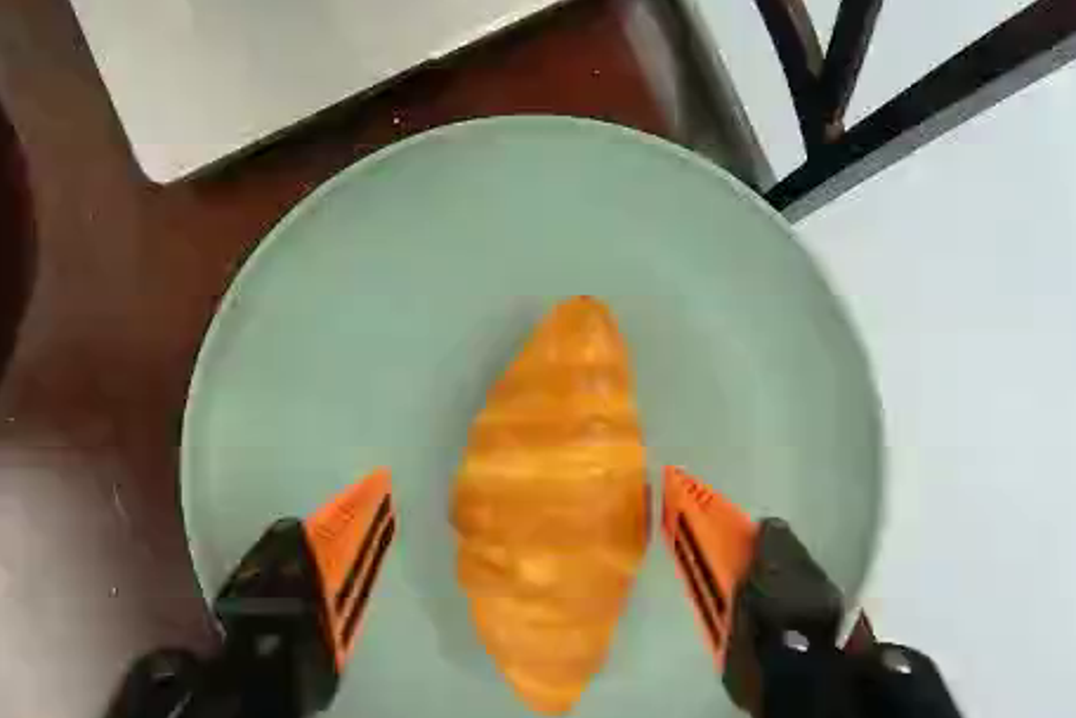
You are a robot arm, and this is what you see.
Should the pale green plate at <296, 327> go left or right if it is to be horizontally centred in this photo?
Right.
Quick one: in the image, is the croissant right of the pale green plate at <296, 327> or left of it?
Right.
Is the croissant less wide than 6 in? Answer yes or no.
Yes.
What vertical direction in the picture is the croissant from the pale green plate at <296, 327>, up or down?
Down.
